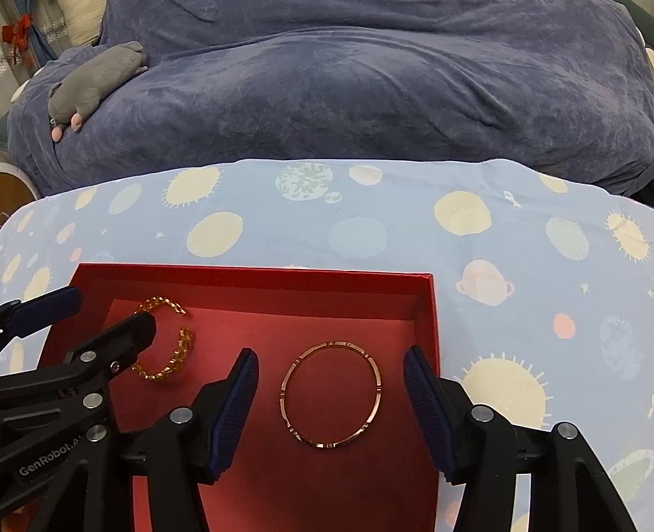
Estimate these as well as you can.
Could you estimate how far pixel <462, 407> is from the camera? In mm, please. 73 mm
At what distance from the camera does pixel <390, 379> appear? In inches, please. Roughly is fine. 6 in
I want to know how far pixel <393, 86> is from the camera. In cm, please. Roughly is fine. 56 cm
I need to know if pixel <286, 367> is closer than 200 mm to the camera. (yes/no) yes
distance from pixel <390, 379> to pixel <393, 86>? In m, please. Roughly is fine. 0.60 m
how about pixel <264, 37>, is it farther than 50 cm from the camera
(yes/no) yes
